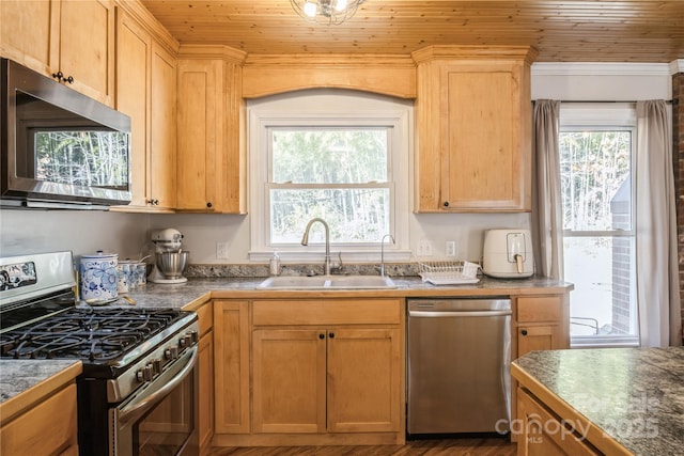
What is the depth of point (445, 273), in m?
2.619
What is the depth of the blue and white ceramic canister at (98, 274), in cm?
195.9
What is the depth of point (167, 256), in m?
2.547
